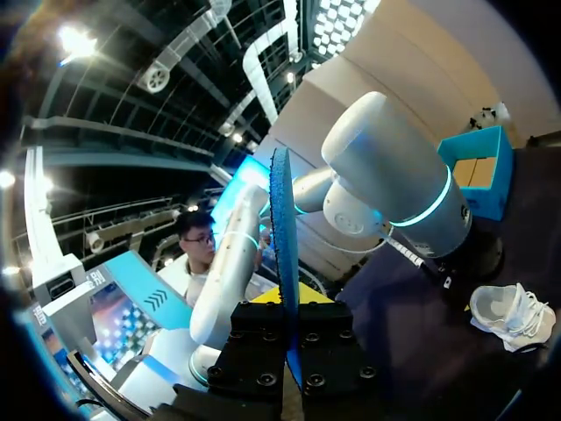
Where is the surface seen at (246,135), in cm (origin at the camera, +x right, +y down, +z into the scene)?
(-212.4, -369.6, 776.4)

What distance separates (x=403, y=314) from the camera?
475 mm

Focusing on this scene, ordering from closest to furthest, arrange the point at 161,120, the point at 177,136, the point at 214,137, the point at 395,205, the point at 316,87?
the point at 395,205 < the point at 316,87 < the point at 161,120 < the point at 177,136 < the point at 214,137

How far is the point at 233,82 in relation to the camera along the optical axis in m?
5.277

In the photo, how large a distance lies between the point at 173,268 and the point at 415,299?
3.993m

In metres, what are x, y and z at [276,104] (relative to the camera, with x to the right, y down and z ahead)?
(-0.730, -4.956, 7.175)

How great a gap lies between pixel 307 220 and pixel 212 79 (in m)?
5.810

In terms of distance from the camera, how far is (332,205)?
0.890 ft

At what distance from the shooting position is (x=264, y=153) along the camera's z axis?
1.906m

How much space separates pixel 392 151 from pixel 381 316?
2.127ft

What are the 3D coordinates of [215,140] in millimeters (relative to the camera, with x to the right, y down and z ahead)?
(-3436, -3319, 7187)

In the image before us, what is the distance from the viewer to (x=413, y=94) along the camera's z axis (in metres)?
1.458

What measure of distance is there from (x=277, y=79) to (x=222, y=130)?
3.072 m

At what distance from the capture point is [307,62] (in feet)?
17.583

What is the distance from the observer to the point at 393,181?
0.165 metres

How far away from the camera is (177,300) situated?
1855mm

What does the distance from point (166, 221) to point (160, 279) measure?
6868 millimetres

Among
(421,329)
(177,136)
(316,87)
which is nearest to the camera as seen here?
(421,329)

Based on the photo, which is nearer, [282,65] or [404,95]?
[404,95]

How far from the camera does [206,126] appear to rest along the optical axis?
629.0 cm

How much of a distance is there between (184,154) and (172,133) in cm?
130.9

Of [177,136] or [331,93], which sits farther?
[177,136]

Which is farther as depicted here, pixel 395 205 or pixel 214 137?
pixel 214 137
